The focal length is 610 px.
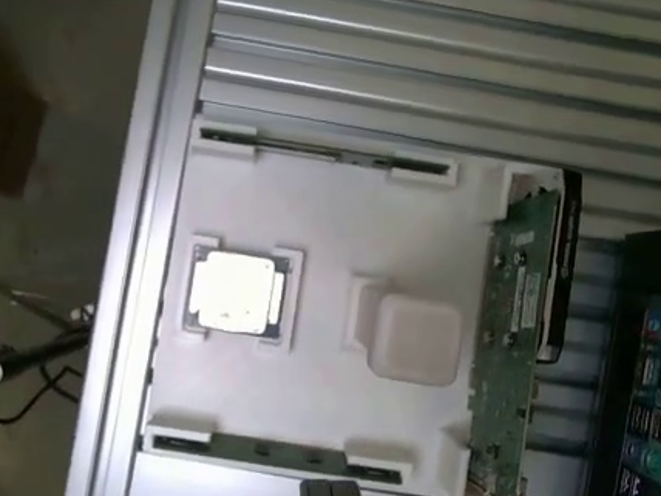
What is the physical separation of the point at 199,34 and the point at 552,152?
0.718 feet

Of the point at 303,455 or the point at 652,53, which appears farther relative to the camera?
the point at 652,53

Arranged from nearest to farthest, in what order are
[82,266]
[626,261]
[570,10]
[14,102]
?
[626,261] < [570,10] < [14,102] < [82,266]

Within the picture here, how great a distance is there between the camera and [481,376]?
32.8cm

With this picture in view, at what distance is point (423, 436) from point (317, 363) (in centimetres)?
7.4

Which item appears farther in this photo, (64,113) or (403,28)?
(64,113)

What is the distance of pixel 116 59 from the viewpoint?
1.208 m

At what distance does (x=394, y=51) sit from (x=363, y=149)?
75mm

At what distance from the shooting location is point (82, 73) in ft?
3.956

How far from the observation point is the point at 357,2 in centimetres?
36.6

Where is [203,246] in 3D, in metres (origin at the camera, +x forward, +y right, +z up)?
(0.334, -0.071, 0.001)

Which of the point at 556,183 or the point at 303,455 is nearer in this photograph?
the point at 556,183

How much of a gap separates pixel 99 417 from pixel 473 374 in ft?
0.709

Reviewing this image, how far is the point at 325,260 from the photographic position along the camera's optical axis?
34.7 centimetres

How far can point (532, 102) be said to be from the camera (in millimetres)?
370

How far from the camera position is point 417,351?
0.206 metres

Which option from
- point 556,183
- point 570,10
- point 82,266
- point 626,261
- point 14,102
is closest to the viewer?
point 556,183

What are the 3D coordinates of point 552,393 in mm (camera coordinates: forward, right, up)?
(362, 129, -85)

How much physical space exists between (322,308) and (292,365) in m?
0.037

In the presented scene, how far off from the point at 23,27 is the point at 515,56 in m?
1.171

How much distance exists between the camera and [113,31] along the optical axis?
1.212 metres

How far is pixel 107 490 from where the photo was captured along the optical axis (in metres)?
0.341

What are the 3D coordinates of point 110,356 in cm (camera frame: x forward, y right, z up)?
(34.6, -12.9, -6.3)
